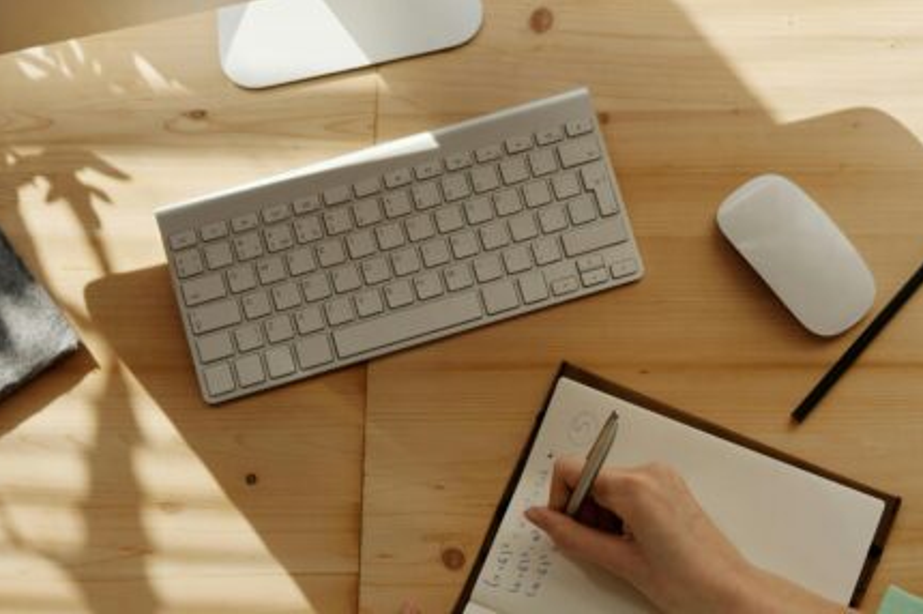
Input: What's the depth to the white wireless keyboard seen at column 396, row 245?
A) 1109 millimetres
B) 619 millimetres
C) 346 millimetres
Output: A
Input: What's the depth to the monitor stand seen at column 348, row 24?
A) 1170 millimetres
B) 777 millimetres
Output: A
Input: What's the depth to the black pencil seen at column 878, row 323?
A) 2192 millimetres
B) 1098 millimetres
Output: B
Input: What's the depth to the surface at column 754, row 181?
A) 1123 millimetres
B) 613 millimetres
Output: A
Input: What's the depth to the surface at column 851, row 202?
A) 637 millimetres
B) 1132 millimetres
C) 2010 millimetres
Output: B
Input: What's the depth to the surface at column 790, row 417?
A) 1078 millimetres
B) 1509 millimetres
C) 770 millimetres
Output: A
